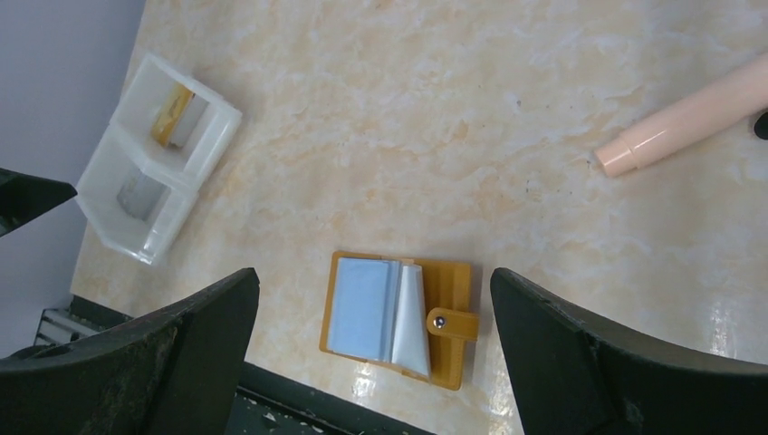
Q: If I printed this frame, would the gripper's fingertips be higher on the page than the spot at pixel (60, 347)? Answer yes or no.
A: Yes
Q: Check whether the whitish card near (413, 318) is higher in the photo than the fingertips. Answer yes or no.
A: No
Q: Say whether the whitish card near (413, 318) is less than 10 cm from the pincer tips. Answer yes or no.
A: No
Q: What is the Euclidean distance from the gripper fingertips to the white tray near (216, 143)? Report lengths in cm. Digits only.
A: 42.6
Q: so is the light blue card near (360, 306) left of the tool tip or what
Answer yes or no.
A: Yes
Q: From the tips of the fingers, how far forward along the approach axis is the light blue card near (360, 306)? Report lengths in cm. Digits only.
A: 10.4
